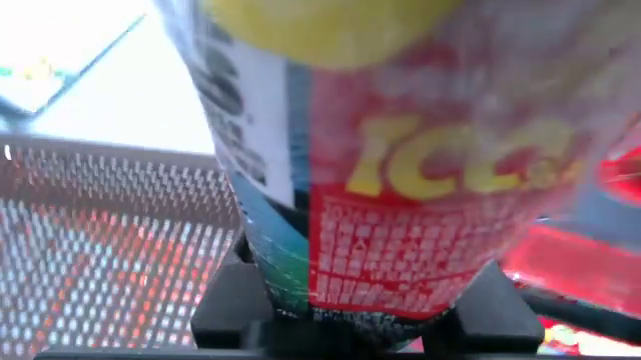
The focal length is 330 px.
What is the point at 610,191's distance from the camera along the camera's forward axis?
197mm

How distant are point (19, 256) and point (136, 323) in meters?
0.140

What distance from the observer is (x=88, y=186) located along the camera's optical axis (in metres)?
0.316

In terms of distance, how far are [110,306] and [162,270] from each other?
52 mm

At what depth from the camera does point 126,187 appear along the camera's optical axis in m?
0.313

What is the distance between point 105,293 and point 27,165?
143 millimetres

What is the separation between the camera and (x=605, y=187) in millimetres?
200

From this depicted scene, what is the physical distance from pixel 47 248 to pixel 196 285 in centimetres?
15.7

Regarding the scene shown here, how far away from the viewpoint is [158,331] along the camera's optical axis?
28.1 cm

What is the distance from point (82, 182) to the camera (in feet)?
1.031

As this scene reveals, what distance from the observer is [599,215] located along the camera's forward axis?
191 mm

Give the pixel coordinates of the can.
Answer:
[401, 180]

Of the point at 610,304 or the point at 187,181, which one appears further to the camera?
the point at 187,181

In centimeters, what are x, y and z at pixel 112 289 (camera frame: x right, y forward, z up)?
(-19.2, 30.0, -9.7)

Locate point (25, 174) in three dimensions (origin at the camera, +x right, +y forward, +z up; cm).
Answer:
(-28.5, 31.3, 1.0)

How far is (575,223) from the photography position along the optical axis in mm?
190

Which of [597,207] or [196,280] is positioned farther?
[196,280]
